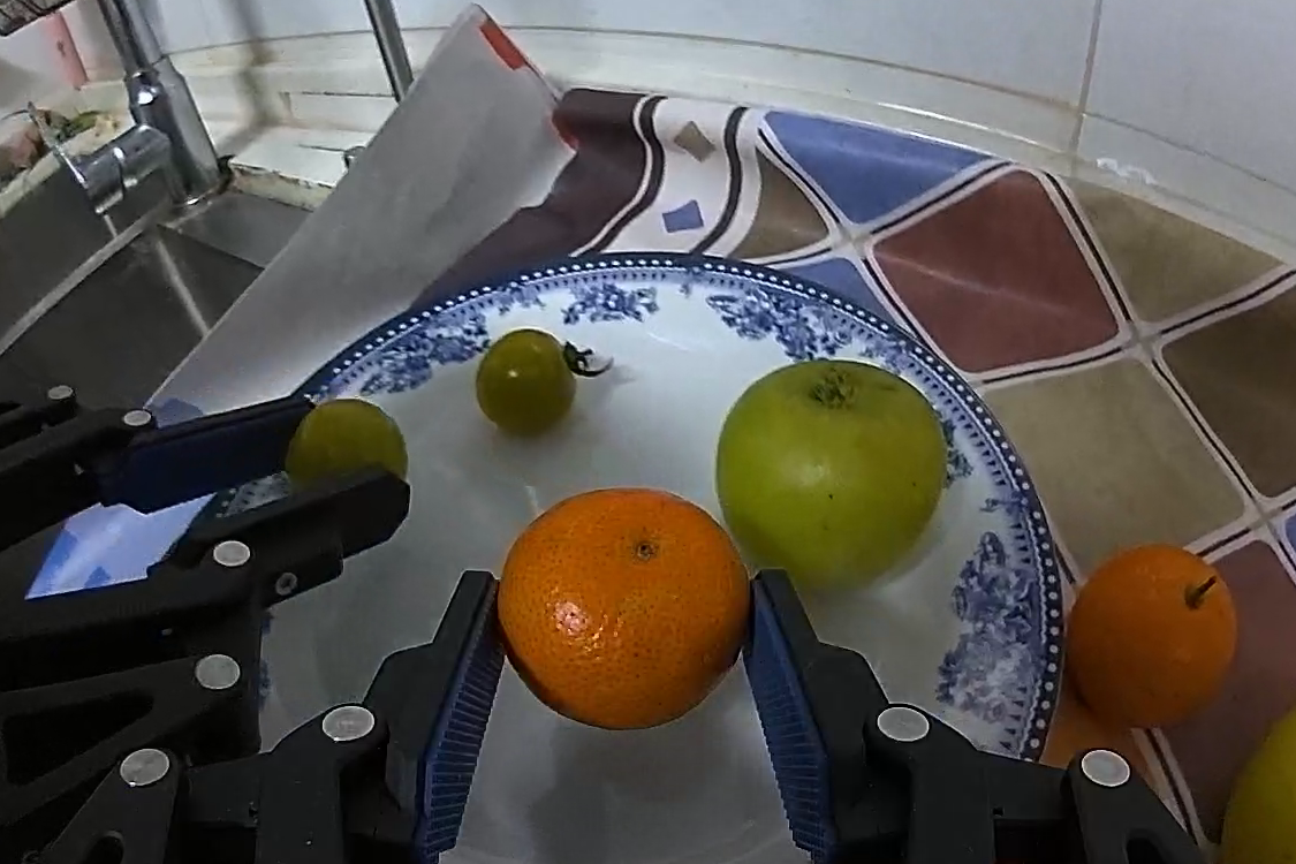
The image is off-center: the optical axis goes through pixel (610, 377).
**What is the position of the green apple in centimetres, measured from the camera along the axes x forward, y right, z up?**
(13.1, 3.9, -1.4)

